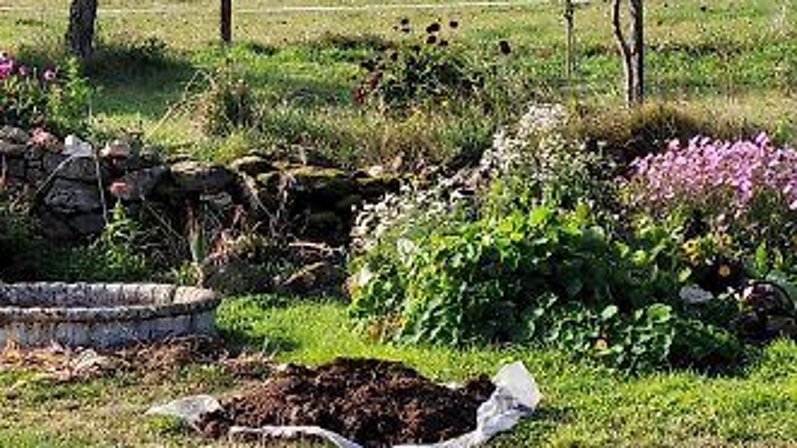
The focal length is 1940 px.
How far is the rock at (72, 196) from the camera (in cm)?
1175.8
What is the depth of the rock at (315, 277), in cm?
1112.5
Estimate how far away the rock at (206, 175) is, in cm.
1169.5
